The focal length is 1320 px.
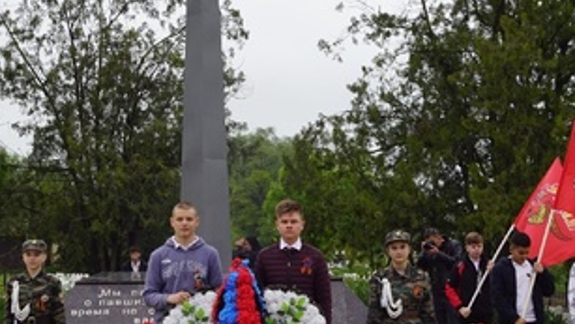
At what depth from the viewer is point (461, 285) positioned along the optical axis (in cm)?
1596

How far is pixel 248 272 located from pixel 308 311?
1.78 feet

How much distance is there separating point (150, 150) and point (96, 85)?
213cm

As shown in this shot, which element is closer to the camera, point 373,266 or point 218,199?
point 218,199

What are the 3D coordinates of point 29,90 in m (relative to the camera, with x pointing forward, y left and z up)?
(33.03, 6.50, 1.79)

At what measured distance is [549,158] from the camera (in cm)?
2832

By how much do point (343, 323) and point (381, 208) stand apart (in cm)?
1504

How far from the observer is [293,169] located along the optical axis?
36653 millimetres

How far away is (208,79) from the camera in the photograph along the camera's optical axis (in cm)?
1547

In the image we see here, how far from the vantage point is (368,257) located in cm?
3145

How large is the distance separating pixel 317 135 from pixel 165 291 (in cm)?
2170

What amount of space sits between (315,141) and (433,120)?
3.05 meters

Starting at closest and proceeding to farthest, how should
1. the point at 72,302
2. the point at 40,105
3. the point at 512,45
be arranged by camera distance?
the point at 72,302
the point at 512,45
the point at 40,105

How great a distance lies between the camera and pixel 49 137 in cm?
3299

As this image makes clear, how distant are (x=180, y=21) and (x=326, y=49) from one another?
3951 millimetres

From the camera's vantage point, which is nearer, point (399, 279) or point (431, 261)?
point (399, 279)

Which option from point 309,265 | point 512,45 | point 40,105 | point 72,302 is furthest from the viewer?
point 40,105

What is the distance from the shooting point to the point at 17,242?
111 feet

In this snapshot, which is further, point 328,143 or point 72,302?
point 328,143

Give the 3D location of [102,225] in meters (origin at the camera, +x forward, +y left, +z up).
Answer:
(31.83, 4.48, -1.54)

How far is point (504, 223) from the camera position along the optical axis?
27.4 m

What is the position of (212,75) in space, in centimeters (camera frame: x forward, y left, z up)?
(1550, 88, 101)

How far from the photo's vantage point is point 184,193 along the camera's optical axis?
51.6ft
